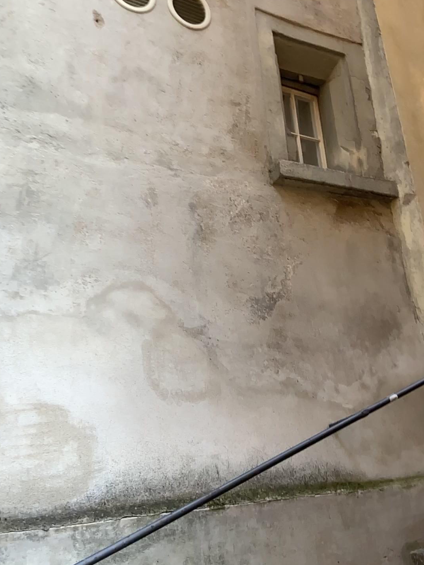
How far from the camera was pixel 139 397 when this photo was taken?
247 cm

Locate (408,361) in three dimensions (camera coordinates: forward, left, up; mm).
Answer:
(3152, -985, -398)

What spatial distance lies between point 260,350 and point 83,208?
1.00 meters

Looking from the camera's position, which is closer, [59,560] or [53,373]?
[59,560]

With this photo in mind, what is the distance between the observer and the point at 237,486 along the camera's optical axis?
7.96ft

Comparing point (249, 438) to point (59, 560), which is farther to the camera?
point (249, 438)

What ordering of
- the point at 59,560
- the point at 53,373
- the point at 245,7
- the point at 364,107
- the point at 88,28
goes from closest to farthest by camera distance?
the point at 59,560
the point at 53,373
the point at 88,28
the point at 245,7
the point at 364,107

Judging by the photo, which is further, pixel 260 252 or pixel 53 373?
pixel 260 252

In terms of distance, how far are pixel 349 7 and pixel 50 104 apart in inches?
88.6

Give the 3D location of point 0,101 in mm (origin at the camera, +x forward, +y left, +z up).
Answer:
(2671, 887, 758)

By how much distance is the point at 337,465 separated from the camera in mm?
2707

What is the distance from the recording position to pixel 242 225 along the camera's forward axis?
3103 millimetres

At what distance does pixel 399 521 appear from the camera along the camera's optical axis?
8.81 ft

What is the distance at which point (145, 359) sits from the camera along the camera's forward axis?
256cm

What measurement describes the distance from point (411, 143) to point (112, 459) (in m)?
2.51

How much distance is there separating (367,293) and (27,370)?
1.79m

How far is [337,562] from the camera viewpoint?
2.47 metres

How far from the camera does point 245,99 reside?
339cm

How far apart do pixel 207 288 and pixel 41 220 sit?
78 cm

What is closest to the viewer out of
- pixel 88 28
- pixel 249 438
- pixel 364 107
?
pixel 249 438

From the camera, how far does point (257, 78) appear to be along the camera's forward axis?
11.3ft

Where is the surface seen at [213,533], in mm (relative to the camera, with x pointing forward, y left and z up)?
(2301, -5, -913)

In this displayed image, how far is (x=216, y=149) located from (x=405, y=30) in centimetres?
178
